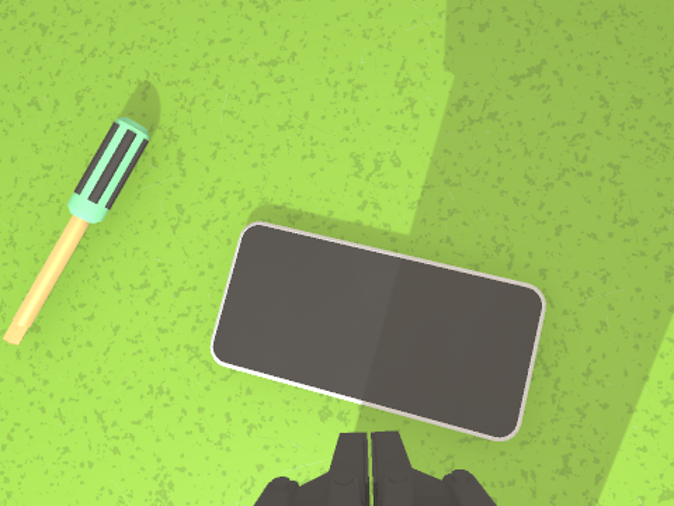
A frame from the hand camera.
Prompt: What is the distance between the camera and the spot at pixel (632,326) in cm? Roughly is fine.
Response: 24

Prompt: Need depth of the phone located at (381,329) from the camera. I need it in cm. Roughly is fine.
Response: 25

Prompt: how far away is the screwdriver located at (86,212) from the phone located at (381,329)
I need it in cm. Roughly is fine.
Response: 15

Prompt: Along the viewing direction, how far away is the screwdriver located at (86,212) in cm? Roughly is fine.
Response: 27

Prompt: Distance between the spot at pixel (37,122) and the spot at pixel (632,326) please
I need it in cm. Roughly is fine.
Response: 32

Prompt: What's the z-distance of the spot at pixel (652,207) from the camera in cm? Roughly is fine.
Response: 24

